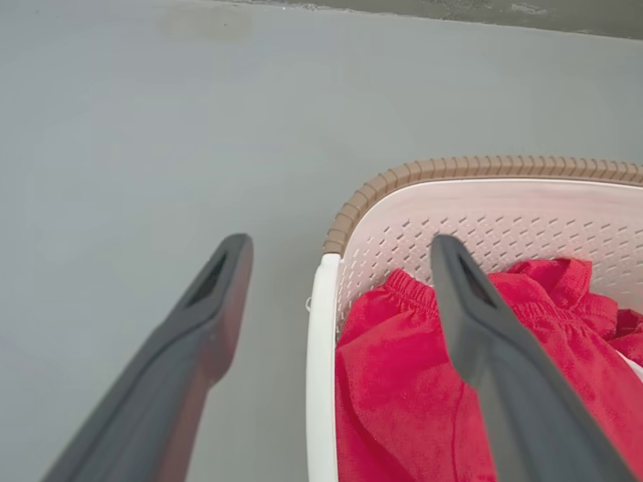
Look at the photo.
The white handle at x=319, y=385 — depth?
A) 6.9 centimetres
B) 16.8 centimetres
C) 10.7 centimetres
B
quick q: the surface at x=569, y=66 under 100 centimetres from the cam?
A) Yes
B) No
A
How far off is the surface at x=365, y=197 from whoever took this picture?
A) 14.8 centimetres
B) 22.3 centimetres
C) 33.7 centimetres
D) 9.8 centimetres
B
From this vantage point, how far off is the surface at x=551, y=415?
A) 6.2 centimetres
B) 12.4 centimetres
A
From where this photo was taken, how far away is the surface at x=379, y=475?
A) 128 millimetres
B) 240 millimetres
B
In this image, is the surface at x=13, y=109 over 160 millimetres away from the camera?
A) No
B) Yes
B
